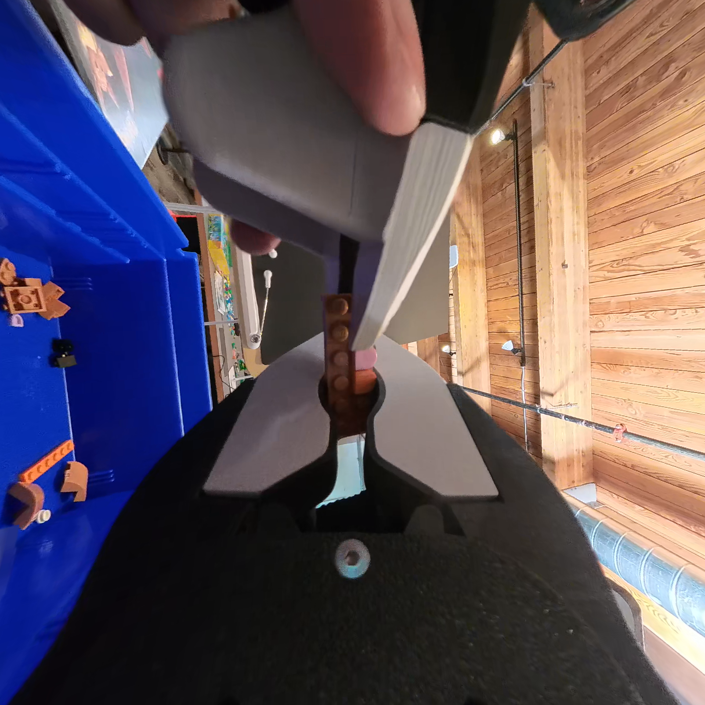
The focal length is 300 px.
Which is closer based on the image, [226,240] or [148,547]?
[148,547]

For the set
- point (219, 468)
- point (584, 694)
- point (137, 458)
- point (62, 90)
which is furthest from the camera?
point (137, 458)

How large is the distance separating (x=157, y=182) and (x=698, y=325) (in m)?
4.199

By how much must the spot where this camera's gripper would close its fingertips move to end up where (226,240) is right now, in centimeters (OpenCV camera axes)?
(-69.4, -61.1, 148.9)

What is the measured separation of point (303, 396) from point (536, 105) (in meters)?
3.236

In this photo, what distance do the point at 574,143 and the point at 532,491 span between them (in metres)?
3.227

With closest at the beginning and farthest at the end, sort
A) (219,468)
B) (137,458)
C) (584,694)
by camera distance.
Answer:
1. (584,694)
2. (219,468)
3. (137,458)

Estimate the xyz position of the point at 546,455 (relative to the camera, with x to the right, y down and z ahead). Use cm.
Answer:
(162.4, 85.7, 247.1)

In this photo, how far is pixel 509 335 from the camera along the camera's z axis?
3290mm

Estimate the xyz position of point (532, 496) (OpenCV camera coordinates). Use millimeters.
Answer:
(39, 31, 64)

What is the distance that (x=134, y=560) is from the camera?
5.2 cm

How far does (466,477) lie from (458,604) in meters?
0.027

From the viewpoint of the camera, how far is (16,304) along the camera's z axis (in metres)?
0.185

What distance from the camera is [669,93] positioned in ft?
5.936

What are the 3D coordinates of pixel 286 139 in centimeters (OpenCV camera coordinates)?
(-1.3, -4.2, 5.8)

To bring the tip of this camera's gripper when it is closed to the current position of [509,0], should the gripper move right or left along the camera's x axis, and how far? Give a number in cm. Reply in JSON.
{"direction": "right", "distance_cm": 2.7}

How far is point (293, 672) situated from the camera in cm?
3.9

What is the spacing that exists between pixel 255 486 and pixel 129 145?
1.118 feet

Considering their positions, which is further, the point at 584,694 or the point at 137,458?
the point at 137,458

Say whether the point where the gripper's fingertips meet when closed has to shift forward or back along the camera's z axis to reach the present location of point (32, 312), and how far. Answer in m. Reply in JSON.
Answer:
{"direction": "forward", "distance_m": 0.060}

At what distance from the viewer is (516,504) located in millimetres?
63

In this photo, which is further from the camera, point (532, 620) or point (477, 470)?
point (477, 470)

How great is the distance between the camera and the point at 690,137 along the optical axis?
1735 millimetres

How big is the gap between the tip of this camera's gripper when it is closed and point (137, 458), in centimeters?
22.8

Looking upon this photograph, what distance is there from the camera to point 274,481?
0.065 metres

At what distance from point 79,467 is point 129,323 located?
0.115 metres

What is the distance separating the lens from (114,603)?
0.047 metres
